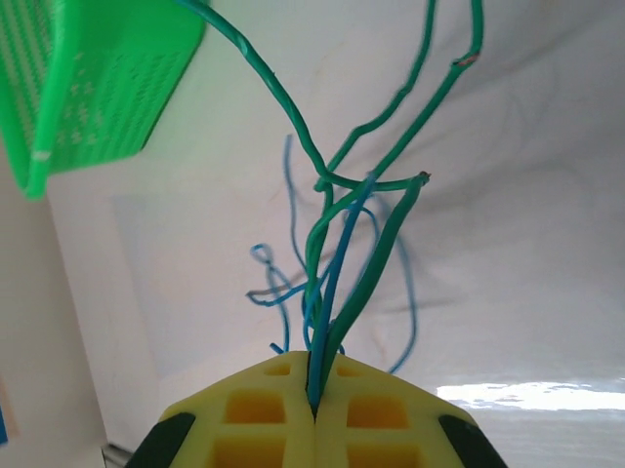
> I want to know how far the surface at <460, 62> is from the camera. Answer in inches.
5.5 inches.
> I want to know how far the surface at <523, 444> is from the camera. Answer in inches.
5.9 inches.
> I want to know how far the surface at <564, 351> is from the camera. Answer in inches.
5.3 inches.
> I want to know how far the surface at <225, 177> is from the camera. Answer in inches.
10.8 inches.
